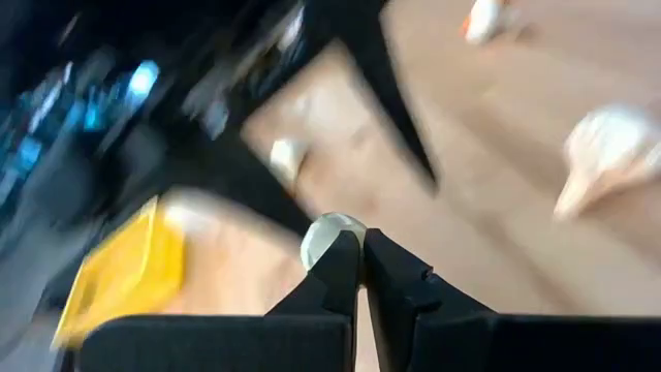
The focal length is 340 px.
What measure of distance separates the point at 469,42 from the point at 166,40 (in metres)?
0.313

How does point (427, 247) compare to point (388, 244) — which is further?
point (427, 247)

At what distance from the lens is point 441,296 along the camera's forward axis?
63 mm

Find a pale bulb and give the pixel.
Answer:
[331, 237]

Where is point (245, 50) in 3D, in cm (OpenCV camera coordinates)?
(-3.1, -5.0, 11.9)

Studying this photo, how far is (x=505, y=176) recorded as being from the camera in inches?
9.26

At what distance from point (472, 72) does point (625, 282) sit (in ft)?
0.687

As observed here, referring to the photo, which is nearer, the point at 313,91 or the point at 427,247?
the point at 427,247

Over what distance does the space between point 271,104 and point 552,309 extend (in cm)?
44.4

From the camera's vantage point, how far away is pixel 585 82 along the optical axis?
23.9cm

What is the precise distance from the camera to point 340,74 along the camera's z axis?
0.443 metres

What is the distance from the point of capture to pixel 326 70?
0.471m

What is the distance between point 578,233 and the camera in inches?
7.54

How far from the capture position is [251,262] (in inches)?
13.50

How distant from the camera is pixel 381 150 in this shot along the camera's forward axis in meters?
0.322

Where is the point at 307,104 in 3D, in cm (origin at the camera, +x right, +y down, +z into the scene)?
(-3.5, -11.4, 45.2)

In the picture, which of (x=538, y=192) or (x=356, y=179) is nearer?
(x=538, y=192)

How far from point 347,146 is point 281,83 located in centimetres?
21.7
